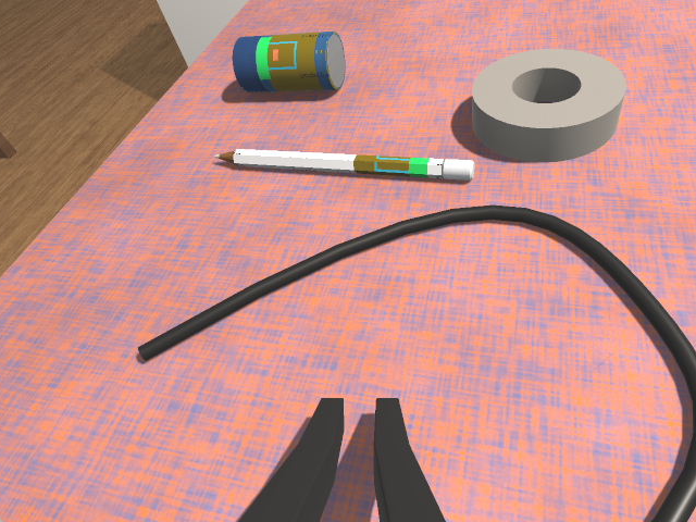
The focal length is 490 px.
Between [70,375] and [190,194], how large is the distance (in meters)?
0.106

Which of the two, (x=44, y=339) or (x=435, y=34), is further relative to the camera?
(x=435, y=34)

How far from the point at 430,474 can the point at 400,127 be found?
0.182 m

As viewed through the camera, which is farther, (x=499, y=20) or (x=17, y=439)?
(x=499, y=20)

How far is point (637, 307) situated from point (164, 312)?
0.185 m

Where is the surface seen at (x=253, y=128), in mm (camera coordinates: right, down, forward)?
(-56, -79, 293)

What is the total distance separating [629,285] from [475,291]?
0.053 metres

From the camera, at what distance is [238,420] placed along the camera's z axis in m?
0.171

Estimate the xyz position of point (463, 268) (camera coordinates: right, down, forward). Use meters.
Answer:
(0.047, 0.003, 0.193)

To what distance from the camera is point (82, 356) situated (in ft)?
0.672

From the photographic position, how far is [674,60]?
0.837 feet

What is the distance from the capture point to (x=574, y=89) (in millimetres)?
236

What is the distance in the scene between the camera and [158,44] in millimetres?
2198

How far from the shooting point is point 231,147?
0.285 meters

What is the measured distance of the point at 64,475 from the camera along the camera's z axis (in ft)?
0.563

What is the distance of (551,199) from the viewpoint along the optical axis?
208 millimetres

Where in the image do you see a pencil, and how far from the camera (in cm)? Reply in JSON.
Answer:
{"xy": [352, 163], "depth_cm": 24.0}

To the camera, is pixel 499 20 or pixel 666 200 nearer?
pixel 666 200

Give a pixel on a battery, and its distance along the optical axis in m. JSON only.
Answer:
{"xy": [289, 62], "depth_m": 0.286}
